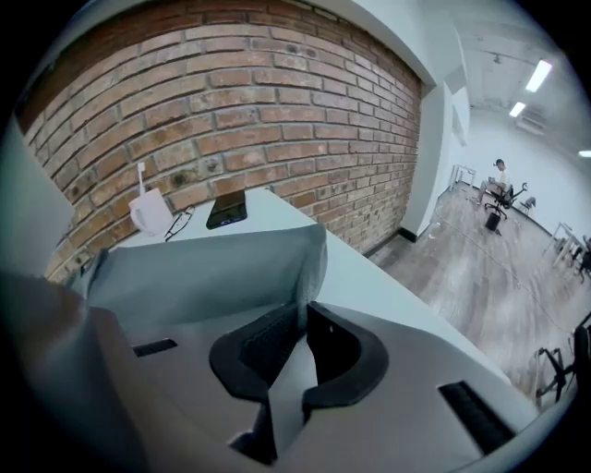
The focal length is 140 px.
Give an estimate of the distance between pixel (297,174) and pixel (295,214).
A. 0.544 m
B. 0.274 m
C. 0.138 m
B. 0.274 m
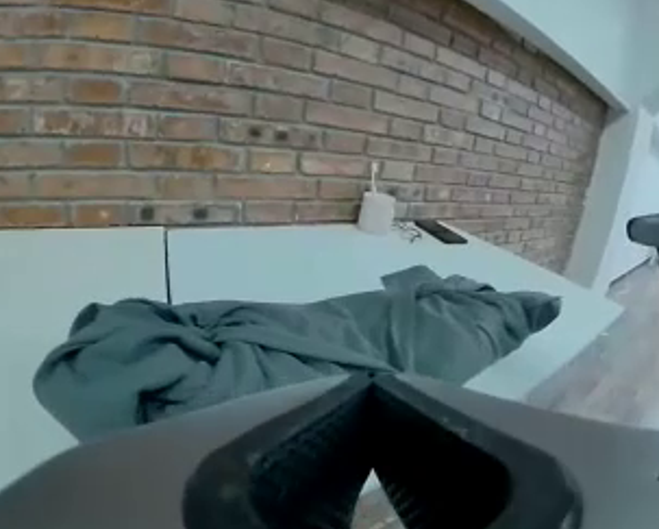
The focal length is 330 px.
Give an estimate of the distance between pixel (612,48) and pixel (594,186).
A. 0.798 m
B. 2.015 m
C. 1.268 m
A. 0.798 m
